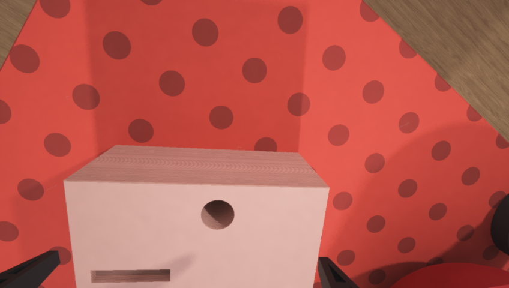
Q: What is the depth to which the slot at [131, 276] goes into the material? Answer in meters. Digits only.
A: 0.006
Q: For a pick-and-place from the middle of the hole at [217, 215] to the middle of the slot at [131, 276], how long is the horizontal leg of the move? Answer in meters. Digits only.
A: 0.065
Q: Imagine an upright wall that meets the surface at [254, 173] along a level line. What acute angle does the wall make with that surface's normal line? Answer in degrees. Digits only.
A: 90
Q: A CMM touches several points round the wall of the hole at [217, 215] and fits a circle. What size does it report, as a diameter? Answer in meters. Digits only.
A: 0.019
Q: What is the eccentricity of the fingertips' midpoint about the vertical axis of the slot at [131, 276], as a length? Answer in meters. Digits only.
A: 0.061
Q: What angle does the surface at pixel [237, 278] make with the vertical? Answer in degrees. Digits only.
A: 90
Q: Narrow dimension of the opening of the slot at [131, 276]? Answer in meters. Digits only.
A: 0.009
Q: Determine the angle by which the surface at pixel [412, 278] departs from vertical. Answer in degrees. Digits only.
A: 36
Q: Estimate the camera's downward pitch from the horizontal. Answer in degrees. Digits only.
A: 73
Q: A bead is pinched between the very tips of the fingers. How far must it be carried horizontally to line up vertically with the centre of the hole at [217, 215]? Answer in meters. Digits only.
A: 0.013
